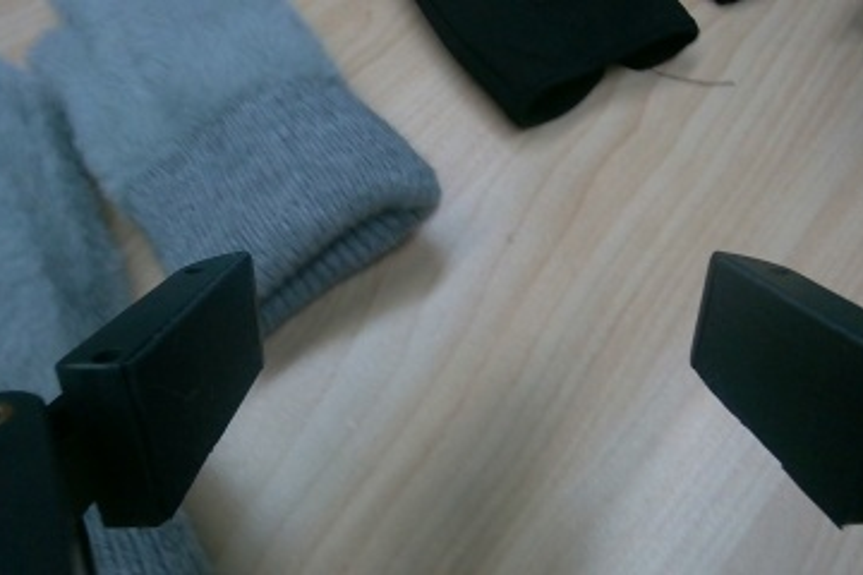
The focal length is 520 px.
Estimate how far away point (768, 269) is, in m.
0.087
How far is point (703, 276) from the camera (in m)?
0.173
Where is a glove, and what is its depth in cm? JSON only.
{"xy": [538, 49], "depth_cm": 19.7}
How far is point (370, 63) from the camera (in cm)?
21.9
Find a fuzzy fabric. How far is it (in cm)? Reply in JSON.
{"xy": [243, 159], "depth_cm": 15.5}
